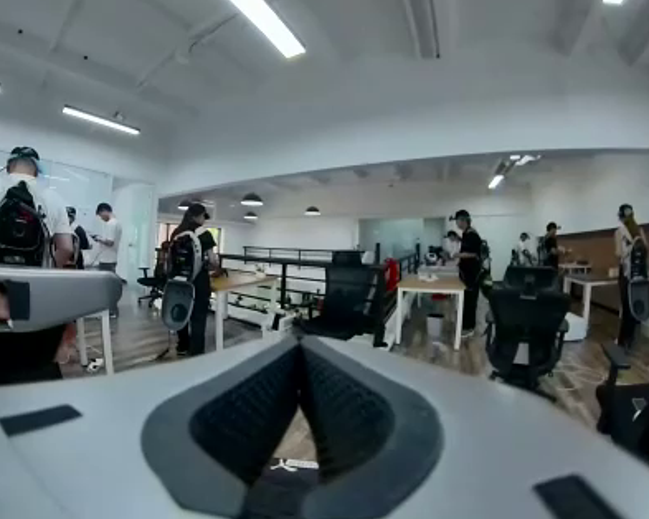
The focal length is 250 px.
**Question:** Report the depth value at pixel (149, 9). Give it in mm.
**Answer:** 1473

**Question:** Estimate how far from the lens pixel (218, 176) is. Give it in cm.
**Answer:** 364.0

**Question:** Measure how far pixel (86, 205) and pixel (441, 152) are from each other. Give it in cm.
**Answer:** 554.1

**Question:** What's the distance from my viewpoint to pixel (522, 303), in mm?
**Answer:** 1345

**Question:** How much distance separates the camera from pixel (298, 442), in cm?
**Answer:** 143.2

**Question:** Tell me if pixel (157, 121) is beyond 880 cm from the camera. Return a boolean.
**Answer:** false

